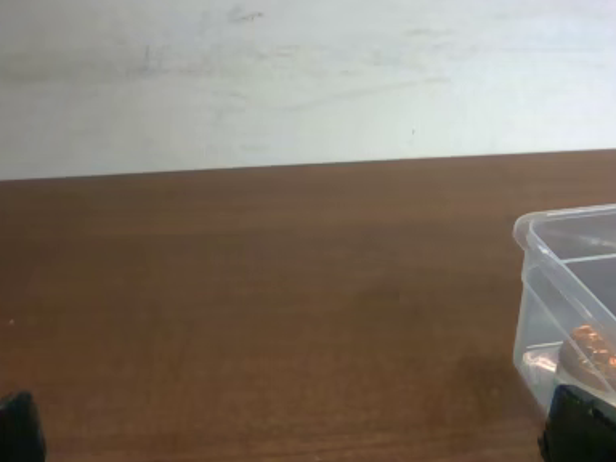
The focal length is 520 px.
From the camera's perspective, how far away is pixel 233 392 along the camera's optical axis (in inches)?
12.57

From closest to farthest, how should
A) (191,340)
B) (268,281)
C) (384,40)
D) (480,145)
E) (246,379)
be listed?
(246,379) → (191,340) → (268,281) → (384,40) → (480,145)

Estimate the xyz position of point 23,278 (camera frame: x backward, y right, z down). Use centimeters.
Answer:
(-43.8, -24.3, 4.0)

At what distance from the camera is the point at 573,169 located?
590 mm

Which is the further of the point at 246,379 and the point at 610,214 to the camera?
the point at 246,379

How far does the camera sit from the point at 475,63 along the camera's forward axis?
0.576 metres

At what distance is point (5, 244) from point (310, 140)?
339 mm

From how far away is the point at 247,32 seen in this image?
0.552 m

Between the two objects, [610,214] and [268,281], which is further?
[268,281]

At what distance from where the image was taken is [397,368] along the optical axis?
1.090ft

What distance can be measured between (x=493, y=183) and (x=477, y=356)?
0.277 meters

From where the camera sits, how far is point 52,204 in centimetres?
56.1

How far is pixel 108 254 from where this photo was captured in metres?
0.466

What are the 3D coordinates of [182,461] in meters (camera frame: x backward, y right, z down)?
(-0.279, -0.068, 0.124)

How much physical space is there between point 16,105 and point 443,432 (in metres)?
0.560

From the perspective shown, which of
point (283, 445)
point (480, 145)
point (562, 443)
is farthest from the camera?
point (480, 145)

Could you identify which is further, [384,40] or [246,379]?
[384,40]

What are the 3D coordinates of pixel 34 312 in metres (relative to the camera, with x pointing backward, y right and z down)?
(-0.395, -0.211, 0.062)

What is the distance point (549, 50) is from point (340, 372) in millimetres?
447

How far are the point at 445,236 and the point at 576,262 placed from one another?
0.549 ft

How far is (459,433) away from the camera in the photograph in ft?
0.946

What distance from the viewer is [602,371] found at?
23.6 cm

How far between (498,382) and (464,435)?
4.8cm
